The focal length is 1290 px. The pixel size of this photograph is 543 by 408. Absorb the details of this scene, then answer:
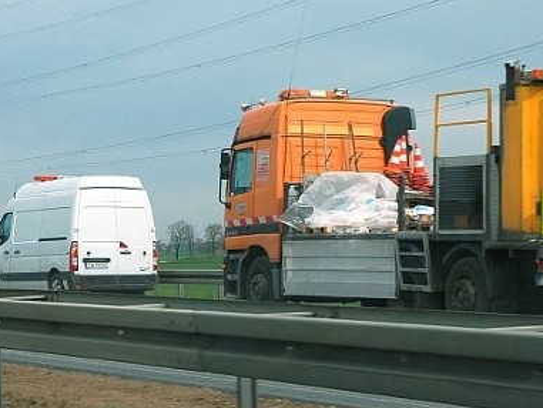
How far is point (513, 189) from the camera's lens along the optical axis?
1557cm

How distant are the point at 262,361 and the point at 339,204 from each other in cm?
1201

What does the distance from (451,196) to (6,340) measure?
8.52 m

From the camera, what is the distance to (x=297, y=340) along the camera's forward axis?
22.3 feet

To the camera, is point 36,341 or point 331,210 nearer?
point 36,341

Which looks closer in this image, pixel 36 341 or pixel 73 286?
pixel 36 341

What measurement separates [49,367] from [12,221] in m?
17.1

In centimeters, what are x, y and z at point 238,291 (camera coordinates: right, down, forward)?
(-54, 144, 2121)

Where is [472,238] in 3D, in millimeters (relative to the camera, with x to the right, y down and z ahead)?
(2471, 435, 16208)

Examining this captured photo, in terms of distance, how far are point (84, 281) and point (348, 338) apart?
2036 cm

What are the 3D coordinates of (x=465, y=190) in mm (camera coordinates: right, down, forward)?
(2392, -164, 16282)

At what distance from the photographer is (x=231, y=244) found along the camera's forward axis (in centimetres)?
2146

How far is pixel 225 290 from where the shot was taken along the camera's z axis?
2186cm

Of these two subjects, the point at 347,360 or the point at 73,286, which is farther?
the point at 73,286

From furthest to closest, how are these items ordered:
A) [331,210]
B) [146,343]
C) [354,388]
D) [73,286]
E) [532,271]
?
1. [73,286]
2. [331,210]
3. [532,271]
4. [146,343]
5. [354,388]

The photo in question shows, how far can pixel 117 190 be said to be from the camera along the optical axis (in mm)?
27334

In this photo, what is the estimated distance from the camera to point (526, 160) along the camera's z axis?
1540 cm

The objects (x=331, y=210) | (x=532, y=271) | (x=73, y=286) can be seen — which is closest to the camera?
(x=532, y=271)

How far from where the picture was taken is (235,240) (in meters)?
21.3

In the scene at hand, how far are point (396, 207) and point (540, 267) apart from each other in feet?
11.8

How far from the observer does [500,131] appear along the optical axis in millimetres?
15590

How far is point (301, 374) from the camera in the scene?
678cm

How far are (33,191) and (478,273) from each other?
48.6ft
